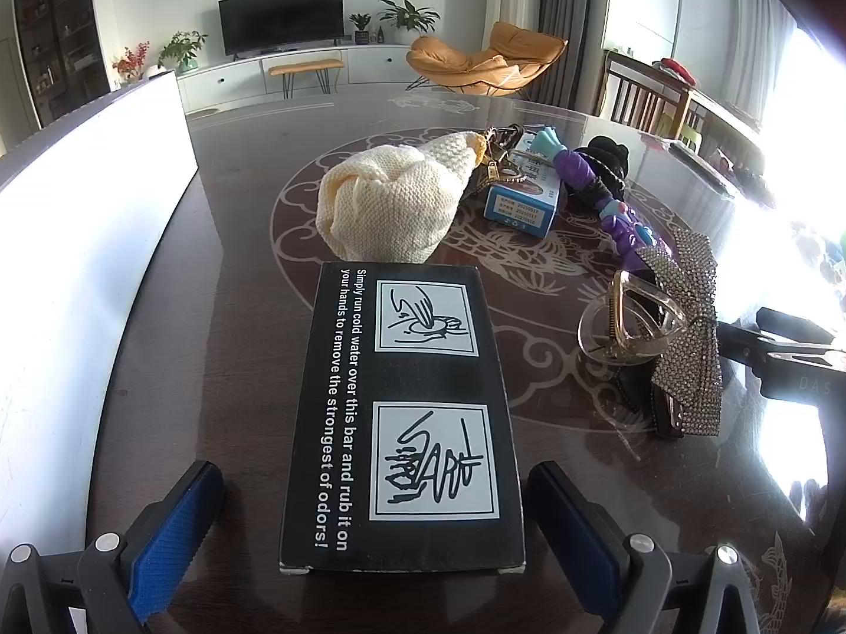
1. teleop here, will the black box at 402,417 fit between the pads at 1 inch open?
No.
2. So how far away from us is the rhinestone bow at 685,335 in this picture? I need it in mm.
About 102 millimetres.
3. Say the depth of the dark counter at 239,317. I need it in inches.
About 6.5 inches.
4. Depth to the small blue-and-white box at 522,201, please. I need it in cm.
About 18.9 centimetres.
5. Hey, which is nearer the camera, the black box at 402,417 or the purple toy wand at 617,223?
The black box.
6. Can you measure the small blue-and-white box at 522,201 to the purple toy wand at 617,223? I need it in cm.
About 6.6 centimetres.
